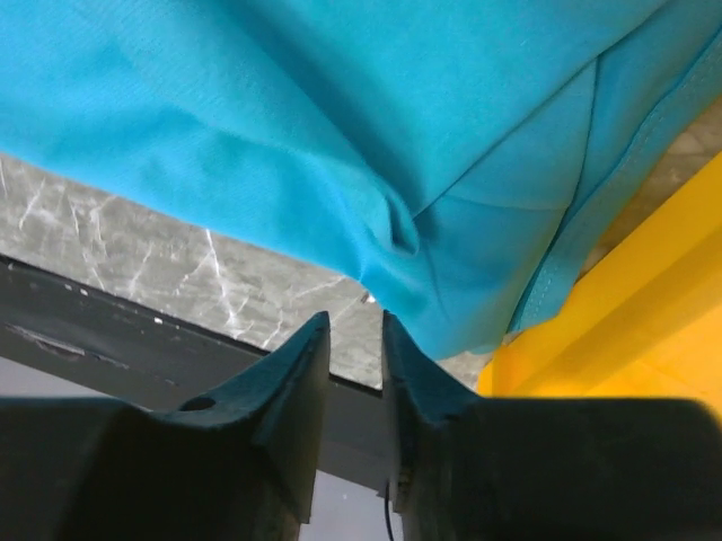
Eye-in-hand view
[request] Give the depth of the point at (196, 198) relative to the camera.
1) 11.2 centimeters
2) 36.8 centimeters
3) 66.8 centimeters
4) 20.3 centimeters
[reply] 4)
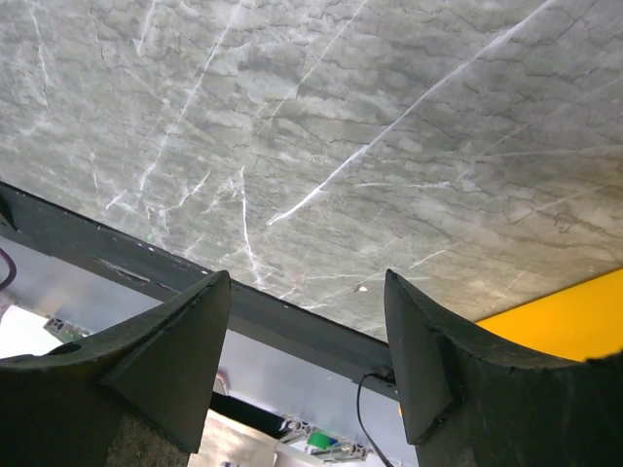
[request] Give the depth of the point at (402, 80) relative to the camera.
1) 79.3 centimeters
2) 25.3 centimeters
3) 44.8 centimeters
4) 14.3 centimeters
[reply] 4)
